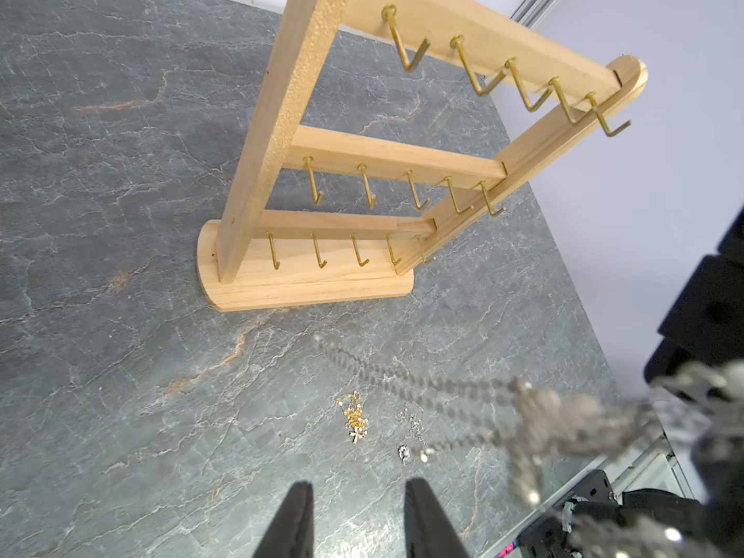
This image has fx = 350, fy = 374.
Reaching the jewelry display stand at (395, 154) means the fingers travel three centimetres right, six centimetres up and twenty centimetres forward.
The gold trinket at (354, 414) is at a depth of thirty-seven centimetres.
The separation between the fingertips and the silver trinket at (411, 441) measures thirty-one centimetres.
